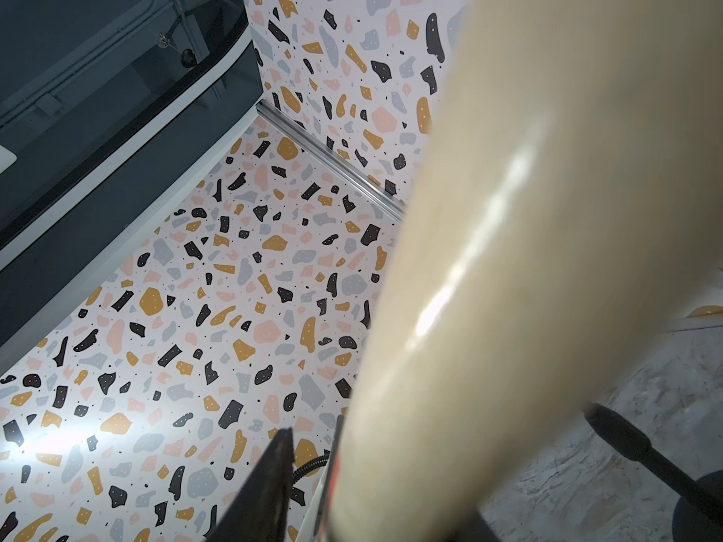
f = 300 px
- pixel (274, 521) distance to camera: 7.3 cm
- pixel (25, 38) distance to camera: 142.4 cm
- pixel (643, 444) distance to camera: 25.9 cm
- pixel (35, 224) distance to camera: 147.9 cm
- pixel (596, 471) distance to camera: 42.0 cm
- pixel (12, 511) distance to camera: 57.5 cm
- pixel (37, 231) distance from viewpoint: 150.0 cm
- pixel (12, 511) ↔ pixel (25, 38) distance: 197.9 cm
